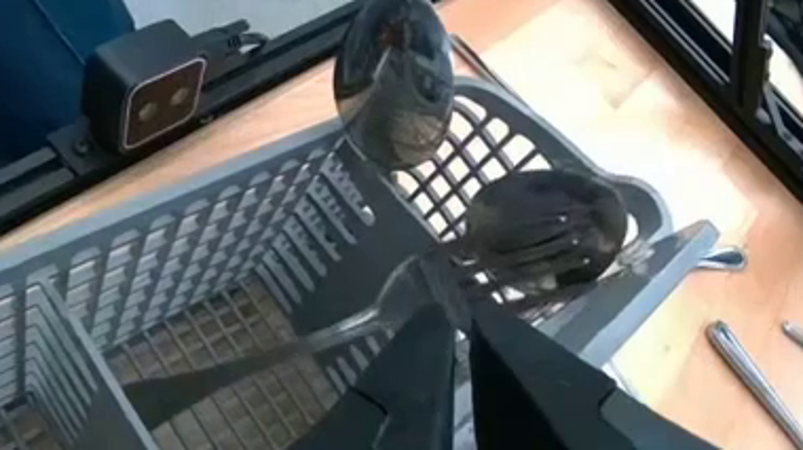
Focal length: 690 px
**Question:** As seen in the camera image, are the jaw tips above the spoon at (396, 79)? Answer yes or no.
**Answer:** No.

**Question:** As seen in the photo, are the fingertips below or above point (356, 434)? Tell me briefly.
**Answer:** In the photo, the fingertips are above point (356, 434).

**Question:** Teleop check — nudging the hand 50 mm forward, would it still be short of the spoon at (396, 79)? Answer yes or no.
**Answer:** yes

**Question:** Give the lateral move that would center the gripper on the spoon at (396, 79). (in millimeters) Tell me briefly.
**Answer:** 10 mm to the left, more or less.

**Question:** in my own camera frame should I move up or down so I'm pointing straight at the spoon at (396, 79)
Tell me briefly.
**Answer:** Camera frame says up.

